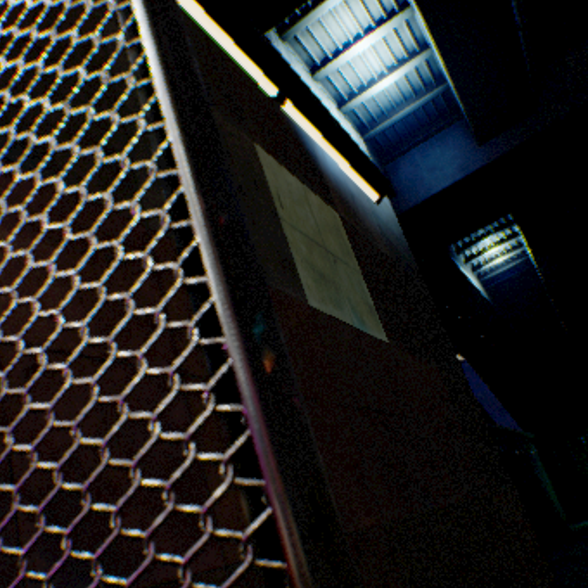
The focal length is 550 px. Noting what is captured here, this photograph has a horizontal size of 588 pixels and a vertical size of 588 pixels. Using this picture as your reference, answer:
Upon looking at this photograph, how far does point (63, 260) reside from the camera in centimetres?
414

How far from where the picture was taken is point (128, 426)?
385 centimetres

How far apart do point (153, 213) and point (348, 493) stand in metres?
5.91

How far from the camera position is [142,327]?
4.49 meters

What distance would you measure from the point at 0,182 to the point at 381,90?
1524 centimetres

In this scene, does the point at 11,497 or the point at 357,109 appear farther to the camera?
the point at 357,109

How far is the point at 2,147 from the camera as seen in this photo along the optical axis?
166 inches

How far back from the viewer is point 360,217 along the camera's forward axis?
13.1 metres

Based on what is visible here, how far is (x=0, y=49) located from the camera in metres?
4.77

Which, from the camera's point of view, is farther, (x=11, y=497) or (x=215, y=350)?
(x=11, y=497)

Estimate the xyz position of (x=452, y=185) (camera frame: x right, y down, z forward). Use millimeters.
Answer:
(5631, -3766, 19285)

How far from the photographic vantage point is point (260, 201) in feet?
26.3

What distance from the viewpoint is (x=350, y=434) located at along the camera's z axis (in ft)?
22.2

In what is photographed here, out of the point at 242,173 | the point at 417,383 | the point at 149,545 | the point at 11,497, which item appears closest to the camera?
the point at 149,545

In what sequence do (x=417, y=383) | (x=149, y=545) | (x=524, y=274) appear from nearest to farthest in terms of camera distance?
(x=149, y=545) → (x=417, y=383) → (x=524, y=274)

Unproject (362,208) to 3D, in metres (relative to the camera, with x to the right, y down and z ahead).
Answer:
(1.75, -2.09, 13.77)

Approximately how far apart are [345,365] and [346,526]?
8.42ft

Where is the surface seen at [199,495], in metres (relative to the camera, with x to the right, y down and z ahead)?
(-0.68, 1.49, 4.07)

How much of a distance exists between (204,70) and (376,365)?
5.25 m

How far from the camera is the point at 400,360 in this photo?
1025cm

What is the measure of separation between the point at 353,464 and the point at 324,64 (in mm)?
12999

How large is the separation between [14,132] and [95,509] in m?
0.51
